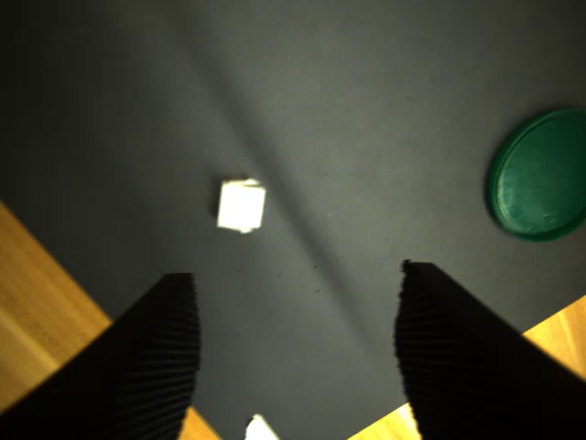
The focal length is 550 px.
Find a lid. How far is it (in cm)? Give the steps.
Pixel: (541, 174)
Edges: (535, 115), (535, 241)
Apparent span = 241 - 115 = 126 px
Actual span ≈ 7.5 cm
Depth = focal length × actual span / apparent span = 550 × 7.5 / 126 = 32.7 cm
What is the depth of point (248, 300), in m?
0.309
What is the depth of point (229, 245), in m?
0.295
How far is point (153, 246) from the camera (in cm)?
28.6
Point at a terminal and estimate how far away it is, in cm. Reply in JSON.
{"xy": [242, 205], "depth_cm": 27.8}
